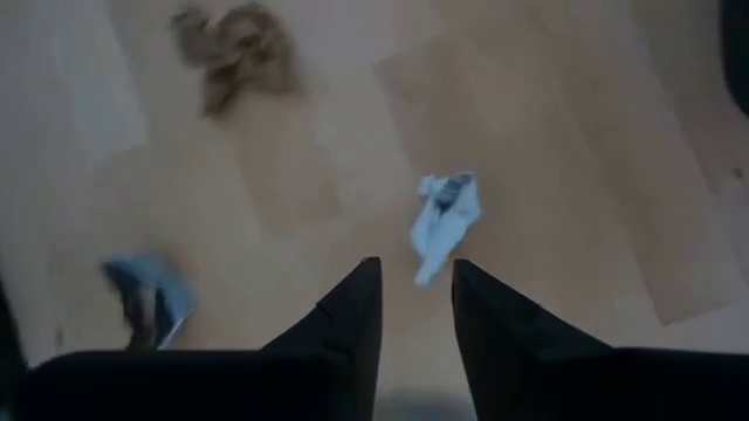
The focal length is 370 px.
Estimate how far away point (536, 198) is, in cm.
18.9
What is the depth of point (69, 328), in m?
0.221
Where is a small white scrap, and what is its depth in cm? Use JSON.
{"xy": [445, 222], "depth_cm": 18.7}
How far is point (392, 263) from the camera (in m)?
0.199
